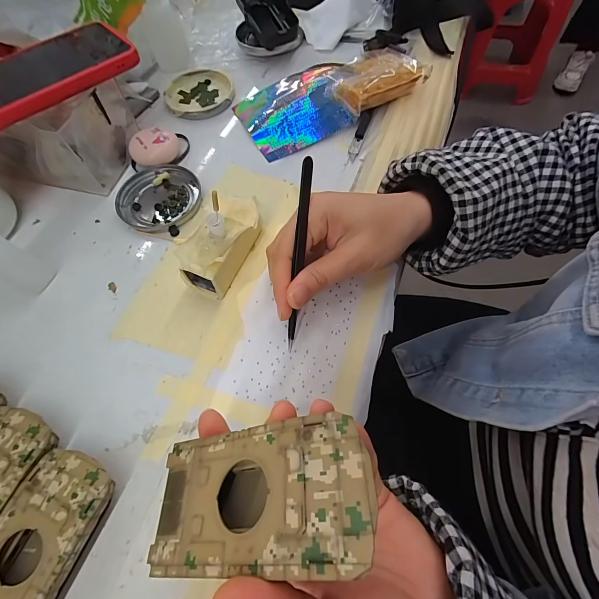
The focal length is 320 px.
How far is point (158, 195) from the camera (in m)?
0.308
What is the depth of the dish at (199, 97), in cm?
38.1
